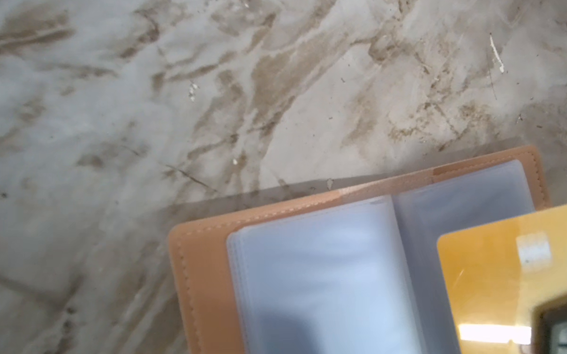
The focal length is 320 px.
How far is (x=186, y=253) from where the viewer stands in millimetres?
102

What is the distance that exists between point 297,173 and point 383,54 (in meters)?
0.065

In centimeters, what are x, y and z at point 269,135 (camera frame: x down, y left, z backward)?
(-1.4, 0.4, -12.5)

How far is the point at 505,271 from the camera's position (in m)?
0.083

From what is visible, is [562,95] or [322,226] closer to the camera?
[322,226]

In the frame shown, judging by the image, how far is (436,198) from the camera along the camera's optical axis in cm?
11.9

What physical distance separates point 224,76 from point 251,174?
1.43 inches

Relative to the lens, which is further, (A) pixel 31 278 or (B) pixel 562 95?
(B) pixel 562 95

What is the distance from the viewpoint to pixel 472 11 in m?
0.153

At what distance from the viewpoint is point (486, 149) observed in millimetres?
140

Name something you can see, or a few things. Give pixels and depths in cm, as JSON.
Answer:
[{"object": "card holder", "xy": [206, 287], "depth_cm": 10.1}, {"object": "gold credit card", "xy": [498, 287], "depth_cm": 8.3}]

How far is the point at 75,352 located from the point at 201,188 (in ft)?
0.193

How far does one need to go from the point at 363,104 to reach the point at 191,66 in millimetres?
68

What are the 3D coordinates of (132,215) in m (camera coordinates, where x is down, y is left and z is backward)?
(0.013, 0.049, -0.114)

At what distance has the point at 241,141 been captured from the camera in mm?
123

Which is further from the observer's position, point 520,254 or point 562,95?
point 562,95

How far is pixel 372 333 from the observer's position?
10.3cm

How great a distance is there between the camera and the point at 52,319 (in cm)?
10.5
